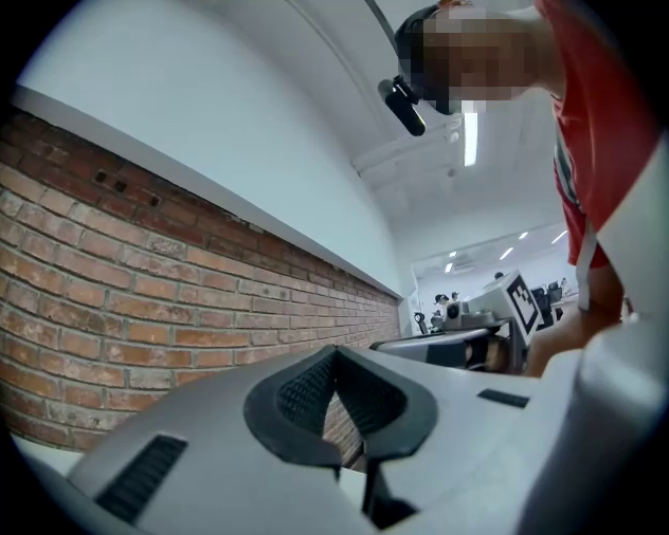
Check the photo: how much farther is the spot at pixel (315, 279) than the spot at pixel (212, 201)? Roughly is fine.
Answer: Around 0.5 m
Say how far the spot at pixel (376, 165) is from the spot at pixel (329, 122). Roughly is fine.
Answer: Around 0.8 m
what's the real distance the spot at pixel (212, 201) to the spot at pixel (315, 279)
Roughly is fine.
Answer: Around 0.6 m
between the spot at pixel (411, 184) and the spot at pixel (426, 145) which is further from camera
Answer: The spot at pixel (411, 184)
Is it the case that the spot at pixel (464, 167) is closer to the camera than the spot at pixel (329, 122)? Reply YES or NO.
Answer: NO
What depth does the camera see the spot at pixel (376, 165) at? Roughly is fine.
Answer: Around 1.8 m
